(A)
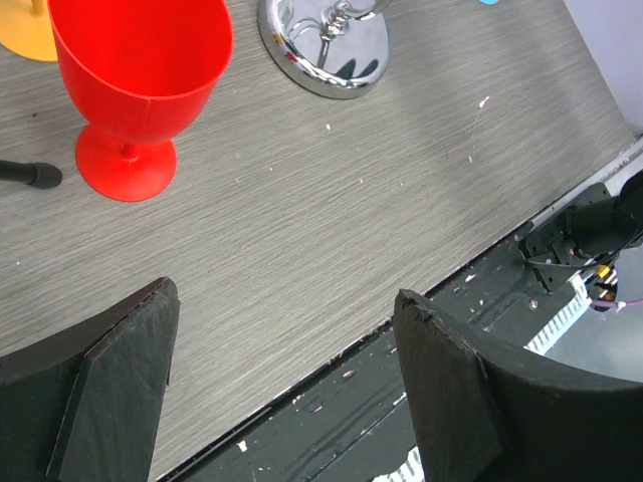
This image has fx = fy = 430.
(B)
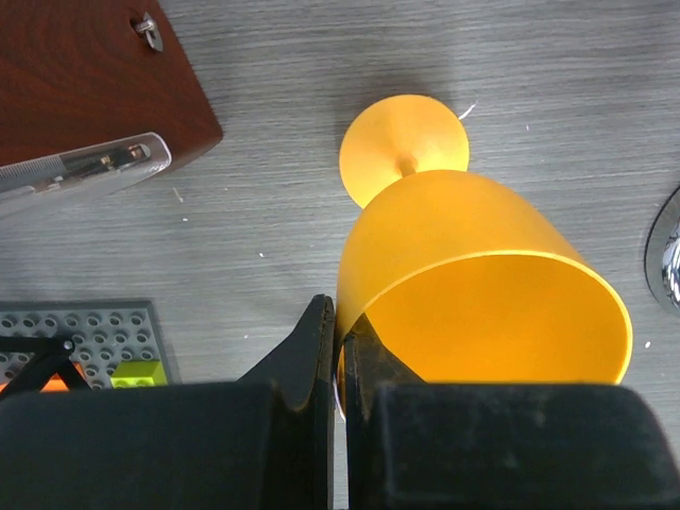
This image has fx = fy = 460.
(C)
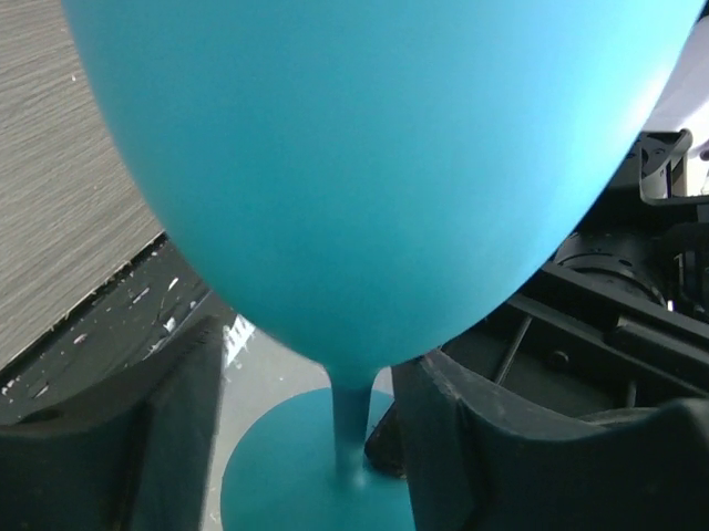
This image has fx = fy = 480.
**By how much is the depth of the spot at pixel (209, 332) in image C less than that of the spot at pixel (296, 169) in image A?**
28.2 centimeters

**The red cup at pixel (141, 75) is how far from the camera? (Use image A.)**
About 26.5 centimeters

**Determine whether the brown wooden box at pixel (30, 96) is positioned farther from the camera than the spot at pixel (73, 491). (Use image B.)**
Yes

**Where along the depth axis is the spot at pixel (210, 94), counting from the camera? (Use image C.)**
About 6.0 centimeters

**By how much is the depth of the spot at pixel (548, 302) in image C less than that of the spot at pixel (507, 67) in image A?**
39.7 centimeters

